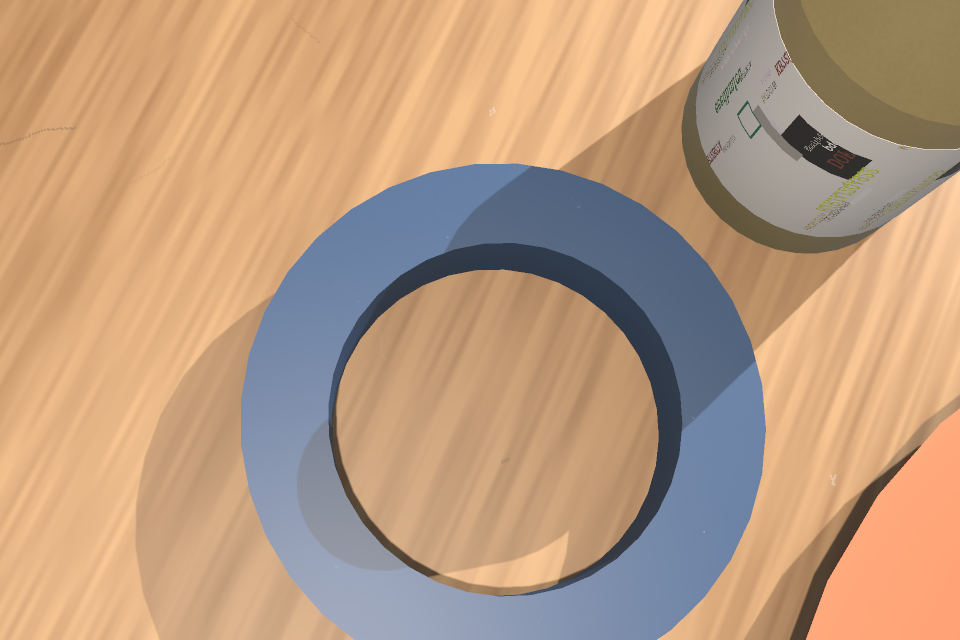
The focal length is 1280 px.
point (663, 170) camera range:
31.2 cm
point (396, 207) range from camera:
28.0 cm
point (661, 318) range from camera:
27.9 cm
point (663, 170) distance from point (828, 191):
5.4 cm
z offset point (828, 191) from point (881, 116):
3.8 cm
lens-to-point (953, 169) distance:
25.5 cm
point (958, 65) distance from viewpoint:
21.6 cm
